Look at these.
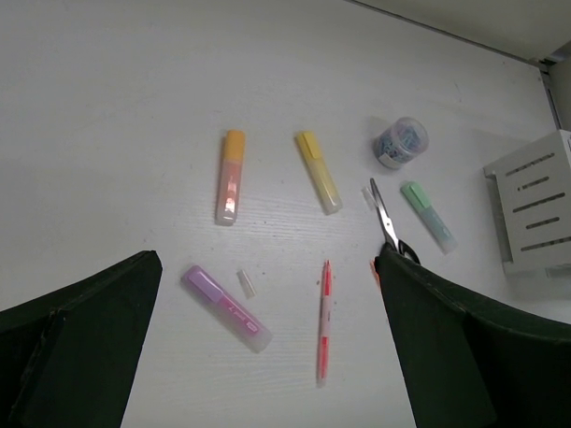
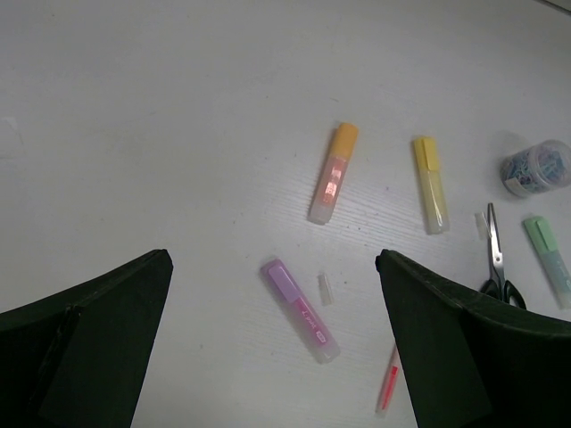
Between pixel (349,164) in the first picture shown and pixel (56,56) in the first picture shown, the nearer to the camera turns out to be pixel (56,56) in the first picture shown.
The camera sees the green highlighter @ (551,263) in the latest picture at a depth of 42.6 centimeters.
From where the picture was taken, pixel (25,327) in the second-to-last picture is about 7.3 centimeters away.
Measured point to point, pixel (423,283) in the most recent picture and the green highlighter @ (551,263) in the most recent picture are 43.2 centimeters apart.
